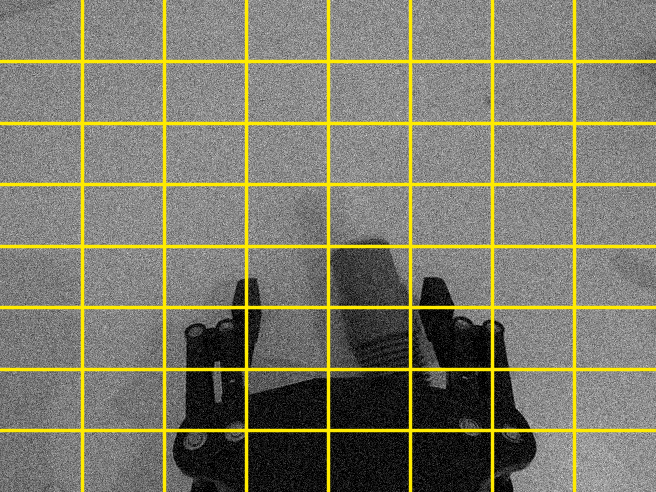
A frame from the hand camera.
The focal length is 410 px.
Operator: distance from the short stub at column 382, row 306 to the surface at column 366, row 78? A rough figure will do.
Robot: Taking depth into account, the short stub at column 382, row 306 and the surface at column 366, row 78 are 5 inches apart.
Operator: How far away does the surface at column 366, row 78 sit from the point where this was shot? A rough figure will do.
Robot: The estimated depth of the surface at column 366, row 78 from the camera is 8 inches.
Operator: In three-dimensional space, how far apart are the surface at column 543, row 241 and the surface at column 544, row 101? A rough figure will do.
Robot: The surface at column 543, row 241 and the surface at column 544, row 101 are 3 inches apart.
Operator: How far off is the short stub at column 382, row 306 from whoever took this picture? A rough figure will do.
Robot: Measured from the camera, the short stub at column 382, row 306 is 6 inches away.
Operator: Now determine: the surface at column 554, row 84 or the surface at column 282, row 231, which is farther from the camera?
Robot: Between the surface at column 554, row 84 and the surface at column 282, row 231, the one lying at greater depth is the surface at column 554, row 84.
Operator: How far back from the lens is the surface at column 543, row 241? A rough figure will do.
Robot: In this image, the depth of the surface at column 543, row 241 is roughly 7 inches.
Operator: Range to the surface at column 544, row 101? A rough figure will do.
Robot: The surface at column 544, row 101 has a depth from the camera of 9 inches.
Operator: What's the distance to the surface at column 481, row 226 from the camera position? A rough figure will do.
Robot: The surface at column 481, row 226 lies at roughly 7 inches from the camera.
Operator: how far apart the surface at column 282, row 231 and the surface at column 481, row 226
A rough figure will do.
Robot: The actual distance between the surface at column 282, row 231 and the surface at column 481, row 226 is close to 4 inches.
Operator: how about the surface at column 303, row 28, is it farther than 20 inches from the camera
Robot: No
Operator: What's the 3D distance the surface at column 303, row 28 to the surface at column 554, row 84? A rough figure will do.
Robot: The straight-line distance between the surface at column 303, row 28 and the surface at column 554, row 84 is 6 inches.
